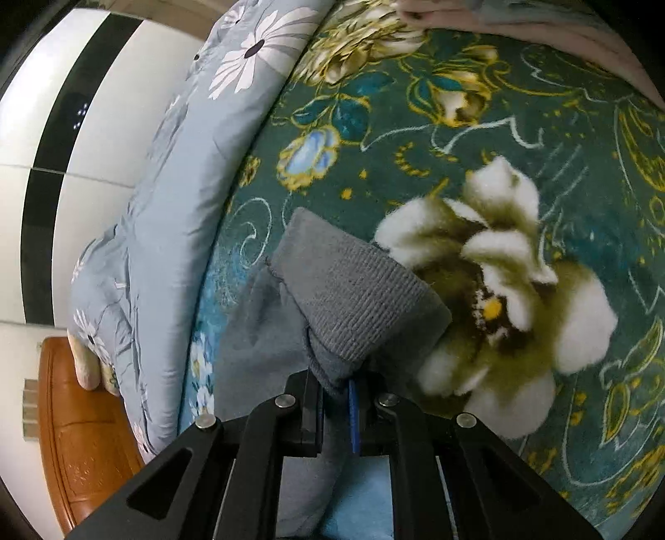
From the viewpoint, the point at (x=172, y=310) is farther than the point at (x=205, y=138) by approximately 4.5cm.
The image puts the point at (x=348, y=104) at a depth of 19.0cm.
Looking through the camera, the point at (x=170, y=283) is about 33.1cm away.
